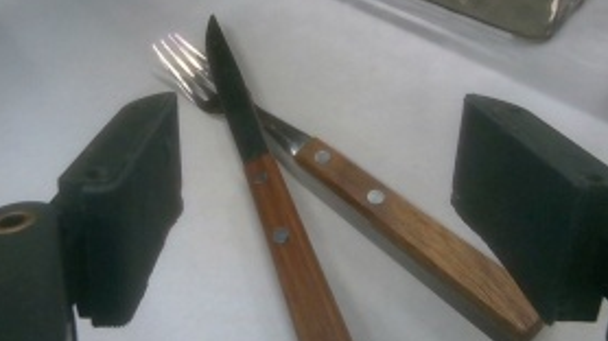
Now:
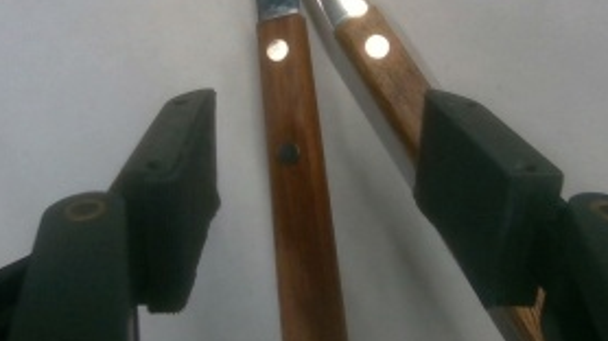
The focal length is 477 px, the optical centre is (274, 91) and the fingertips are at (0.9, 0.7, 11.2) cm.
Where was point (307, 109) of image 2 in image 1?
[287, 205]
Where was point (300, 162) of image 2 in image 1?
[290, 237]
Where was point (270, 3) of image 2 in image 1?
[250, 154]
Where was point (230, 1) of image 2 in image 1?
[224, 166]
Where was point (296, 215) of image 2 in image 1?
[295, 271]
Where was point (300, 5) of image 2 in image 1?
[269, 152]
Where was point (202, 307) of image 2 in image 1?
out of view
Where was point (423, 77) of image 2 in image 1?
[357, 167]
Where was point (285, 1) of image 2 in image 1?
[259, 150]
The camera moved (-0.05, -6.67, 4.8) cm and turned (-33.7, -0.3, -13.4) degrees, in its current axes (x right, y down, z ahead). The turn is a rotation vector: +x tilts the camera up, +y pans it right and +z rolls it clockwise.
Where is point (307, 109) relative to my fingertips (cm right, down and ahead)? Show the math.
In image 1: (287, 205)
Lens distortion: small
Corrected for the turn = (287, 205) rotated by (33.7, 0.3, 13.4) degrees = (297, -82)
Shift in y = -82 − 109 = -191 px
Pixels from centre = -82 − 91 = -173 px
Depth = (focal length × move down − pixels from centre × move ahead) / shift = (477 × (-6.67) − (-173) × 4.8) / (-191) = (-3181.59 − (-830.4)) / (-191) = -2351.19 / (-191) = 12.3 cm
Right of the camera = (x − centre x) × depth / focal length = (307 − 274) × 12.3 / 477 = 0.9 cm
Down from the camera = (y − centre y) × depth / focal length = (109 − 91) × 12.3 / 477 = 0.5 cm
Offset = (right, down, depth) − fingertips = (0.9, 0.5, 12.3) − (0.9, 0.7, 11.2) = (0.0, -0.2, 1.1) cm
Between the fingers? maybe
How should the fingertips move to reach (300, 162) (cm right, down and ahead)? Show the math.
In image 1: (290, 237)
Lens distortion: small
Corrected for the turn = (290, 237) rotated by (33.7, 0.3, 13.4) degrees = (292, -49)
Shift in y = -49 − 162 = -211 px
Pixels from centre = -49 − 91 = -140 px
Depth = (focal length × move down − pixels from centre × move ahead) / shift = (477 × (-6.67) − (-140) × 4.8) / (-211) = (-3181.59 − (-672)) / (-211) = -2509.59 / (-211) = 11.9 cm
Right of the camera = (x − centre x) × depth / focal length = (300 − 274) × 11.9 / 477 = 0.6 cm
Down from the camera = (y − centre y) × depth / focal length = (162 − 91) × 11.9 / 477 = 1.8 cm
Offset = (right, down, depth) − fingertips = (0.6, 1.8, 11.9) − (0.9, 0.7, 11.2) = (-0.3, 1.1, 0.7) cm
Between the fingers? maybe
